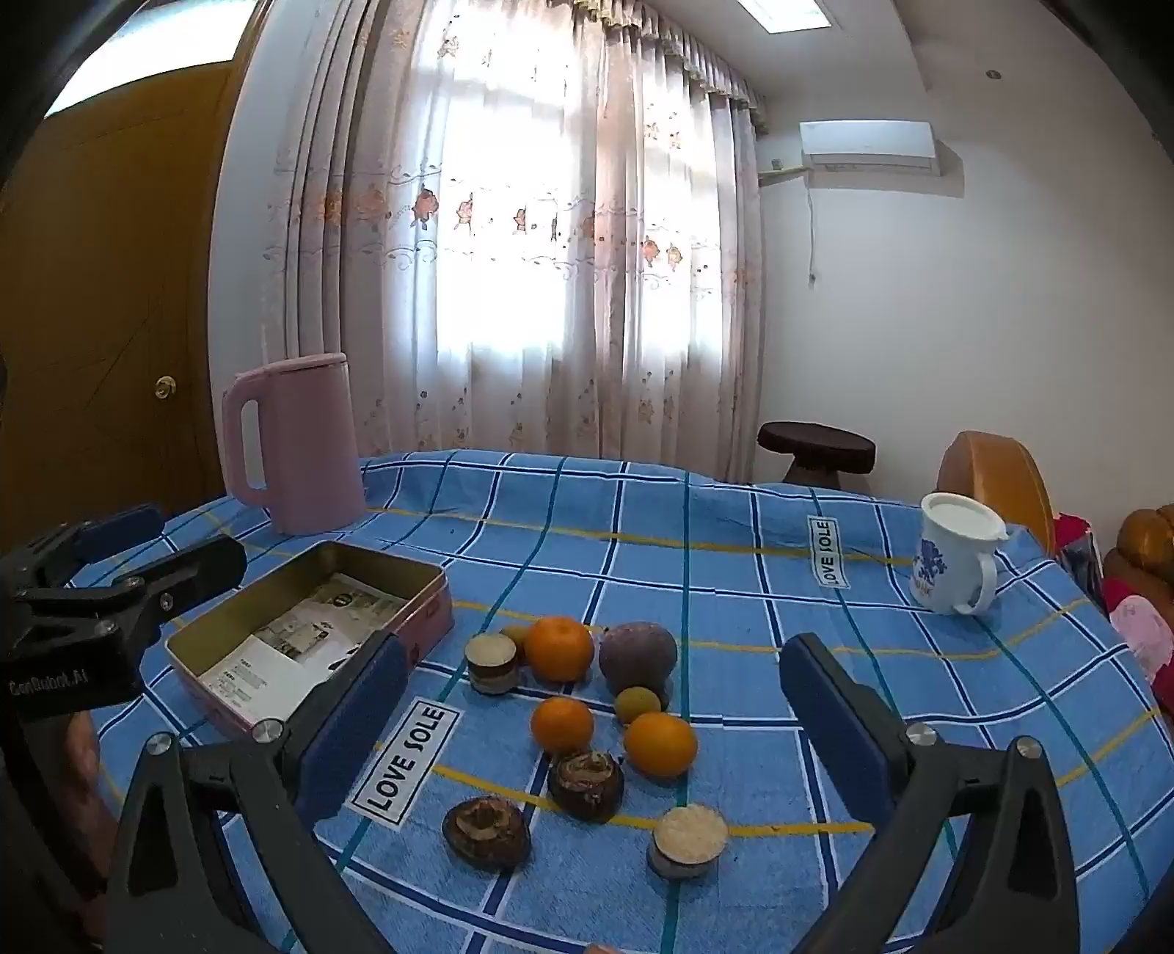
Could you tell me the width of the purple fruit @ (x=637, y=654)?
~50 mm

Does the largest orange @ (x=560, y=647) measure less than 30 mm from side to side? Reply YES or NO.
NO

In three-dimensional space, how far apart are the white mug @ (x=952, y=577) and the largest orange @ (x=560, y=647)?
~366 mm

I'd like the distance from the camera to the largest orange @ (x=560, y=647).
~282 mm

